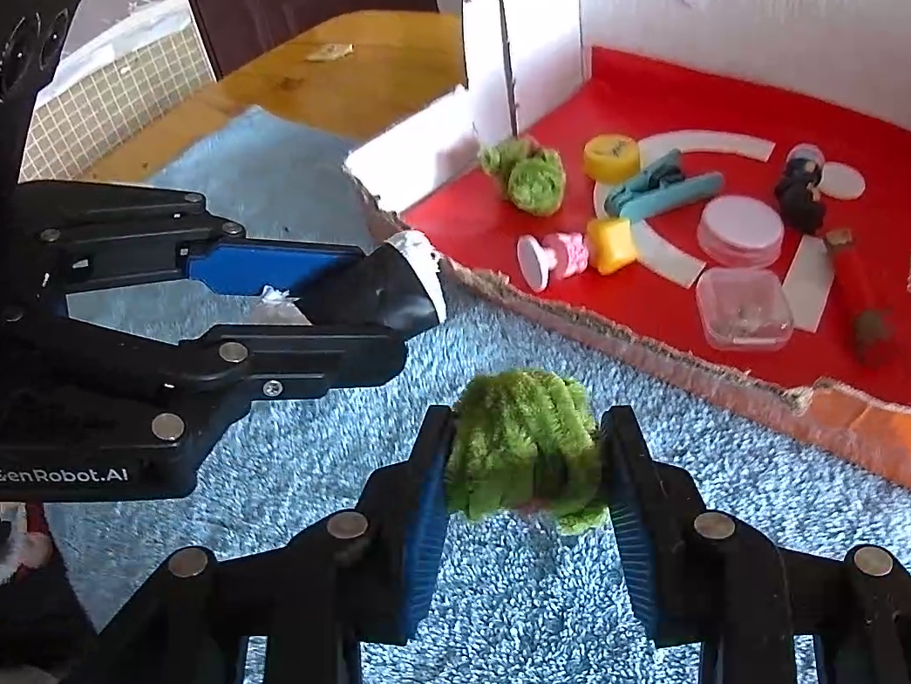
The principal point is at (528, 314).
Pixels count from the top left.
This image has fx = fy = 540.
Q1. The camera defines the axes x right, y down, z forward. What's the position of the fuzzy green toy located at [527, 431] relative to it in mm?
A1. (0, 27, 97)

